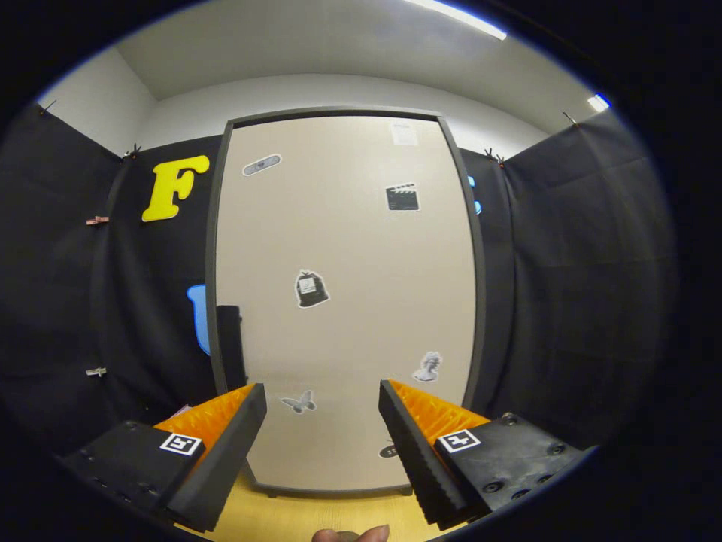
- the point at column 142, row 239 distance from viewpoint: 65.9 centimeters
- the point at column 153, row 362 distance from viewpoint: 61.8 centimeters
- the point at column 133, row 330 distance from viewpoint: 59.7 centimeters
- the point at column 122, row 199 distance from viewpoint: 61.1 centimeters
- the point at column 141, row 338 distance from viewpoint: 60.9 centimeters
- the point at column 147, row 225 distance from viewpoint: 66.8 centimeters
